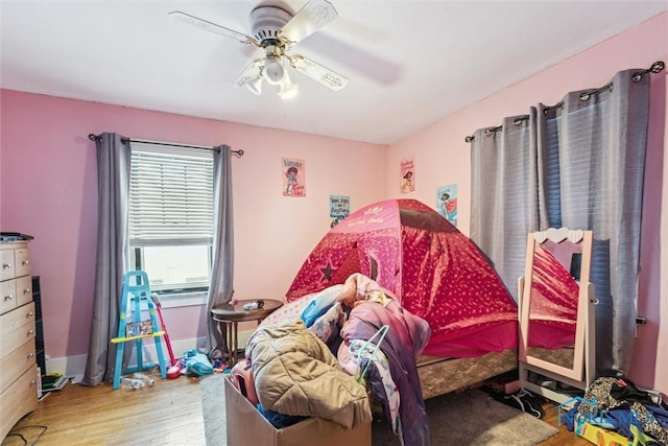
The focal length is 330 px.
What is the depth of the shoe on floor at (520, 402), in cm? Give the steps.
Edge pixels: (492, 391), (544, 412)
True span ~ 35.3 cm
Span in the image = sqrt((544 - 492)**2 + (412 - 391)**2) = 56 px
Distance from the camera = focal length * true span / span in the image = 330 * 35.3 / 56 = 208.0 cm
